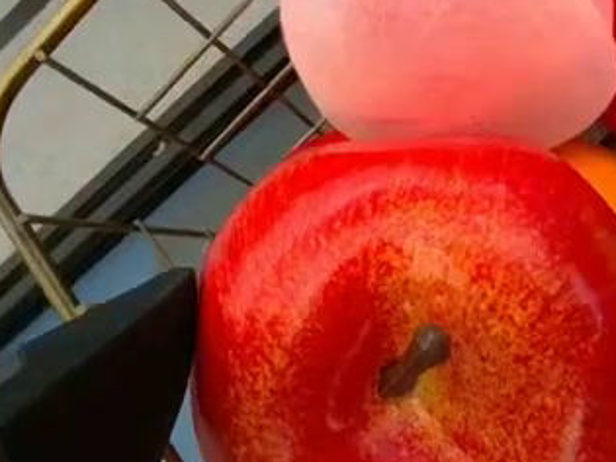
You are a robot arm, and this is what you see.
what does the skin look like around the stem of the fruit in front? it's speckled and streaked with yellow-orange over the red.
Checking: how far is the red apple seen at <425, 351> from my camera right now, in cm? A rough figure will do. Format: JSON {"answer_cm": 9}
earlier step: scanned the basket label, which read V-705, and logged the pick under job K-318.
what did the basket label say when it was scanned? it read V-705
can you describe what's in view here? a shiny red apple, possibly a fake one, fills much of the view, with a smooth pinkish object just above it and a bit of something orange at the right. they seem to be in a metal wire basket, with a grey and white surface visible through the wires. a dark piece, probably part of the gripper, pokes in at the lower left.
